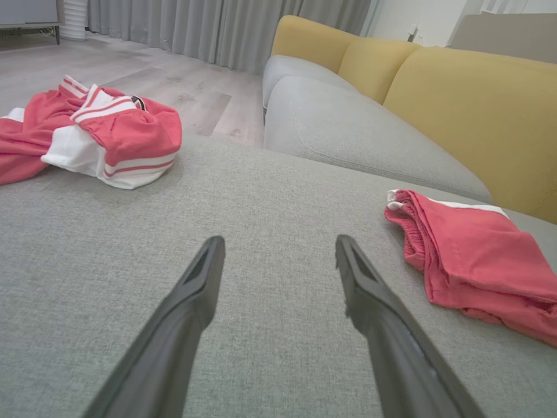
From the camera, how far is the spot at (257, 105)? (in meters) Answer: ~2.227 m
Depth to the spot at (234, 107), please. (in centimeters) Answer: ~200.8 cm
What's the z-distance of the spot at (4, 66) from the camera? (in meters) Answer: ~1.554 m
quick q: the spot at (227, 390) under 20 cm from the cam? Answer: yes
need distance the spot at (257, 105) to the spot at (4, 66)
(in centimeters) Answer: ~154.1 cm
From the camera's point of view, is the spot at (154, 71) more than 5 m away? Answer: no
